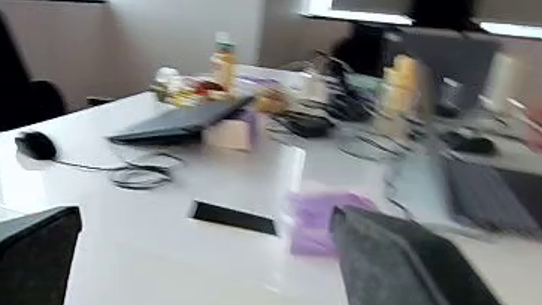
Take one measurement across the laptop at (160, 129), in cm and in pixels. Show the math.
True size ≈ 24.5 cm
Opposite edges: (109, 139), (231, 116)
Size in the image = √((231 − 109)² + (139 − 116)²) = 124 px
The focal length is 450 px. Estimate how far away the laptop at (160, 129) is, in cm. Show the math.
Distance = focal length × true size / size in the image = 450 × 24.5 / 124 = 88.9 cm
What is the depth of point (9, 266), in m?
0.074
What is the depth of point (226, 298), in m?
0.478
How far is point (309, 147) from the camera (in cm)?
99.4
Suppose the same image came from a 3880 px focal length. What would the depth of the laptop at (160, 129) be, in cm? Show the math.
Distance = focal length × true size / size in the image = 3880 × 24.5 / 124 = 766.6 cm
